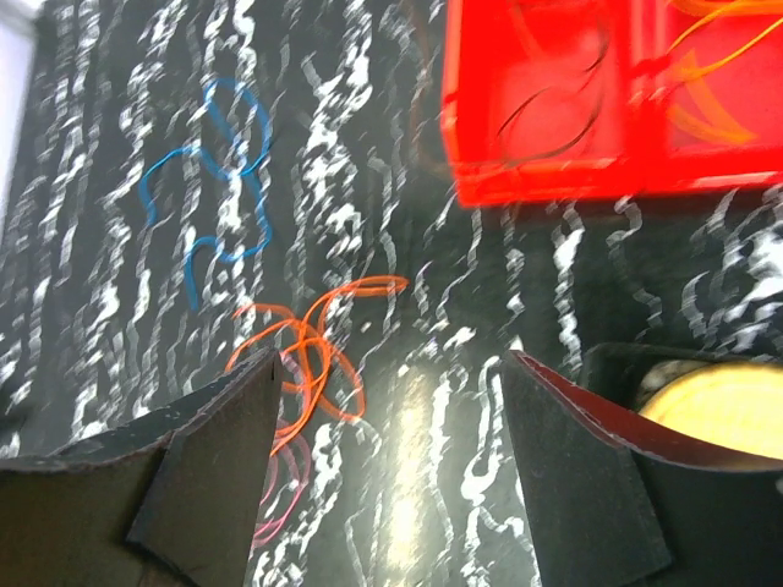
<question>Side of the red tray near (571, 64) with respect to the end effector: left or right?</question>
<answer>For the red tray near (571, 64), it's right.</answer>
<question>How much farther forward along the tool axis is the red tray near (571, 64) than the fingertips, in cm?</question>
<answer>Roughly 28.3 cm ahead of the tips.</answer>
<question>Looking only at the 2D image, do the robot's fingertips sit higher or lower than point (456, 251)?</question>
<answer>In the 2D image, the robot's fingertips appear lower than point (456, 251).</answer>
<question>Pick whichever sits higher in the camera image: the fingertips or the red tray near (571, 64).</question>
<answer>The red tray near (571, 64) is higher in the camera image.</answer>
